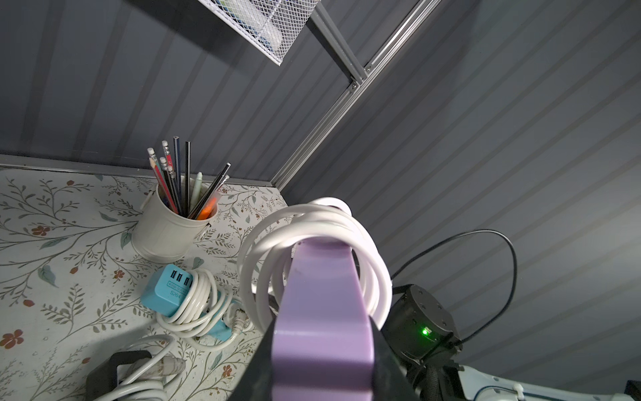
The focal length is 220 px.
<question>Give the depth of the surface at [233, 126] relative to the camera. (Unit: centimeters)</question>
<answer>55.9 cm</answer>
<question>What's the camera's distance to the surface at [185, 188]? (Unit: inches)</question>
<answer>15.4 in</answer>
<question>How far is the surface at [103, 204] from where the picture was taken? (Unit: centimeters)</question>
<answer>38.0 cm</answer>
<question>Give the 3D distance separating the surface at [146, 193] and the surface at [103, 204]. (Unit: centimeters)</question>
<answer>7.2 cm</answer>
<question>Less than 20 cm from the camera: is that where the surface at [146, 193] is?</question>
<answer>No</answer>
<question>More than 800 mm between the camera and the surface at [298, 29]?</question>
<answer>No</answer>
